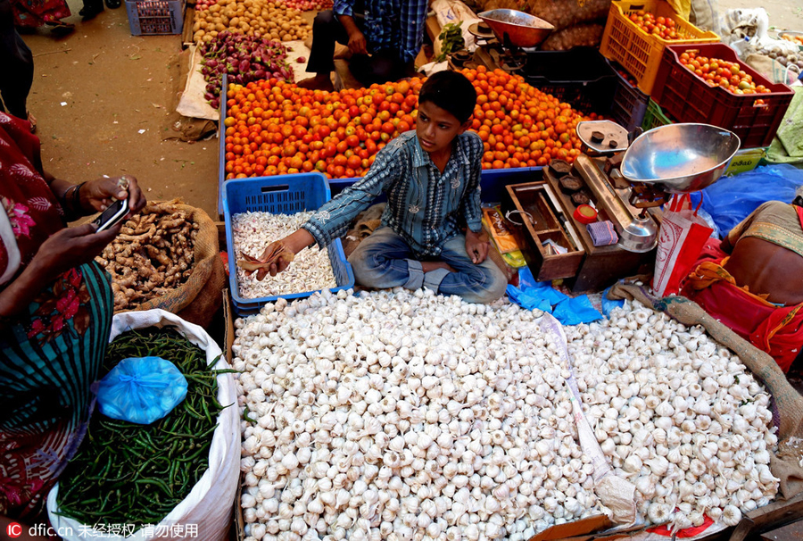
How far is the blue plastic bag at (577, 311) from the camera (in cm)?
310.2
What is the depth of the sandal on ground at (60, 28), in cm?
619.5
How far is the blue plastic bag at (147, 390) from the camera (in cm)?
185.7
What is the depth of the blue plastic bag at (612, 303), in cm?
317.8
